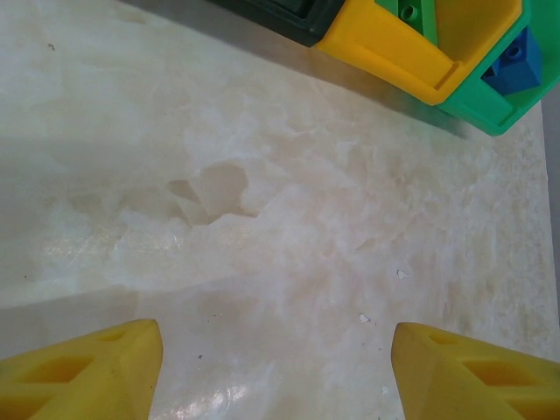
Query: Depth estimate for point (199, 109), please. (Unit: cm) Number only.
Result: 15.2
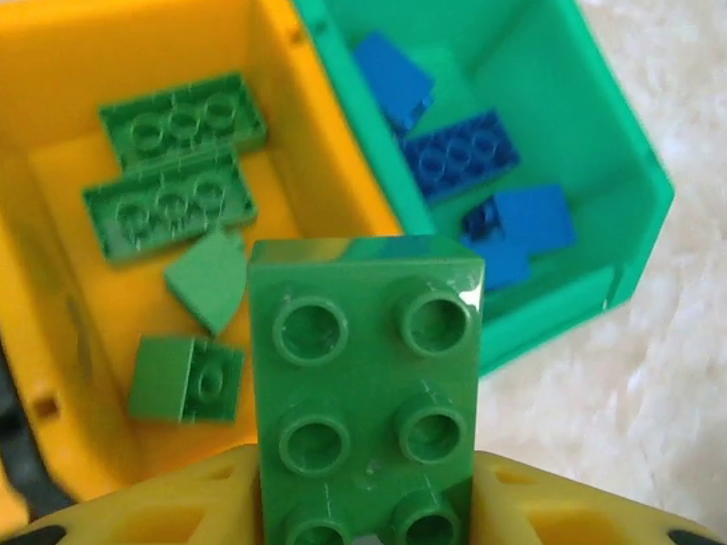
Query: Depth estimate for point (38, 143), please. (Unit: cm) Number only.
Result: 21.8
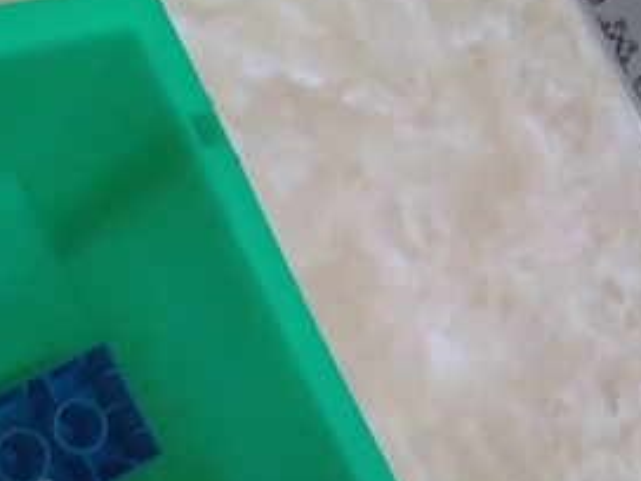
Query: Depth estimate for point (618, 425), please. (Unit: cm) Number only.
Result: 37.2
